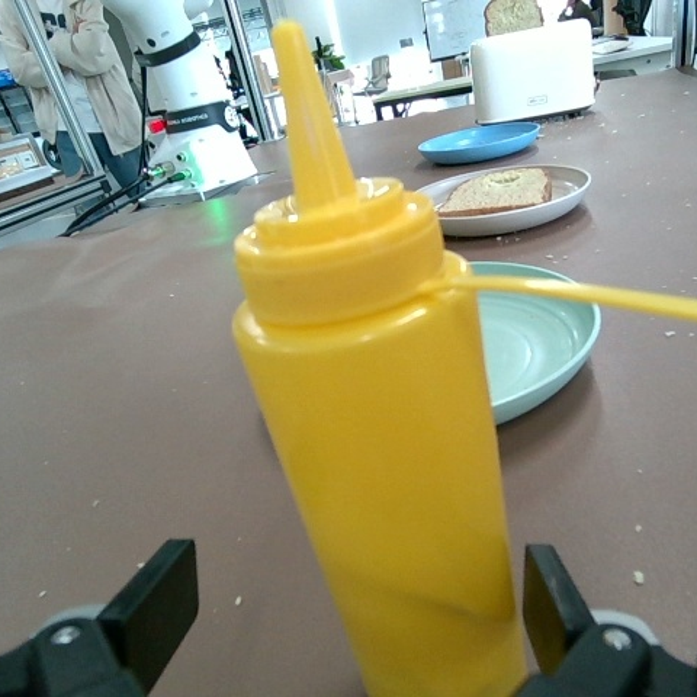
EE-frame delta to the plate at column 539, row 340 (cm; use signs: + is right and down and forward) = 9, -5, 18
the yellow bottle depth estimate (cm) = 9
Cam-frame gripper up/down to face the yellow bottle = up
